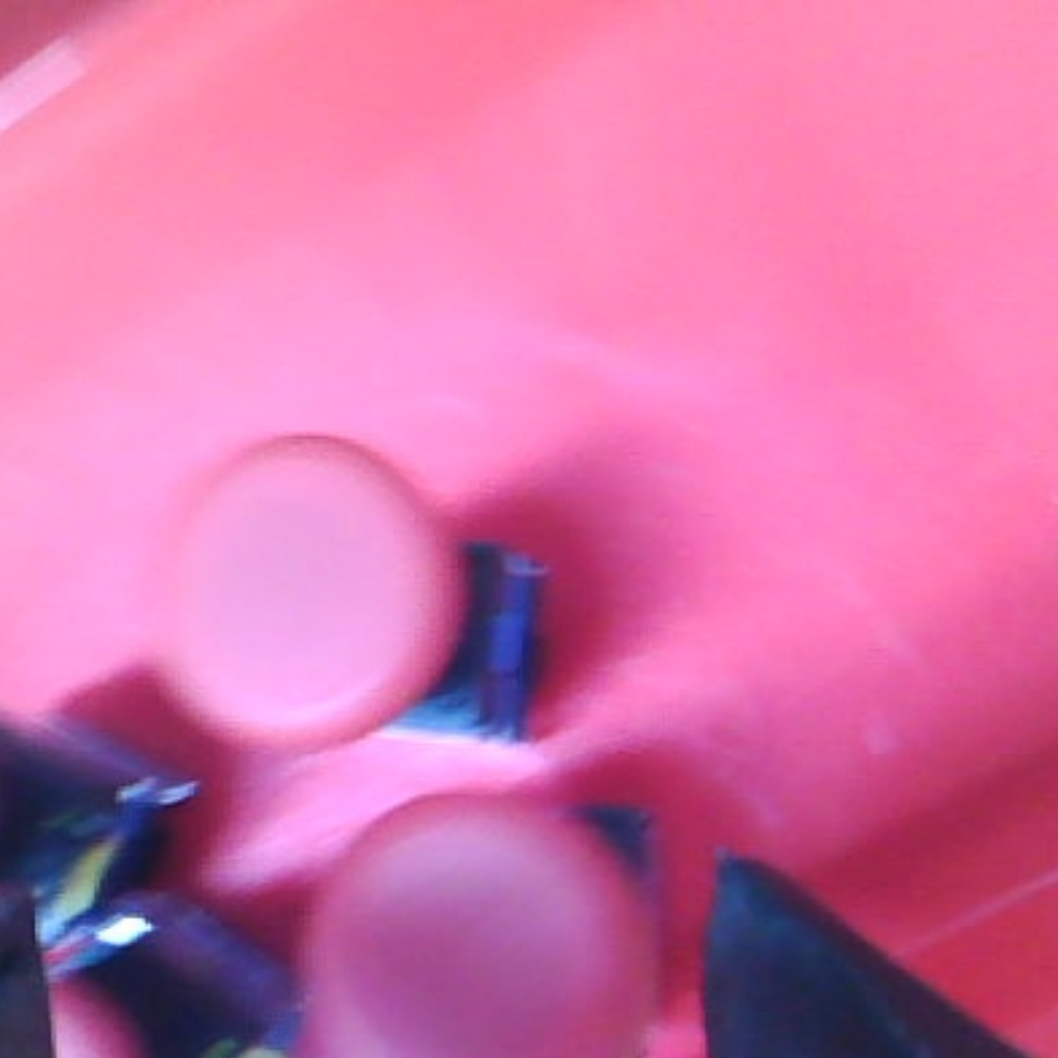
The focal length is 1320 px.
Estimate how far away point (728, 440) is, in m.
0.22
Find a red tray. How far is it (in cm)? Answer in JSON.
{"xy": [811, 316], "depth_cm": 21.8}
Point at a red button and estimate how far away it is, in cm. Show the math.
Position in the image: (313, 585)
Edges: (196, 709), (413, 492)
Size in pixels = √((413 − 196)² + (709 − 492)²) = 307 px
Actual size ≈ 3.6 cm
Depth = focal length × actual size ÷ size in pixels = 1320 × 3.6 ÷ 307 = 15.5 cm
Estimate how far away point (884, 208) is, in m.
0.22
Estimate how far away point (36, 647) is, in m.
0.25
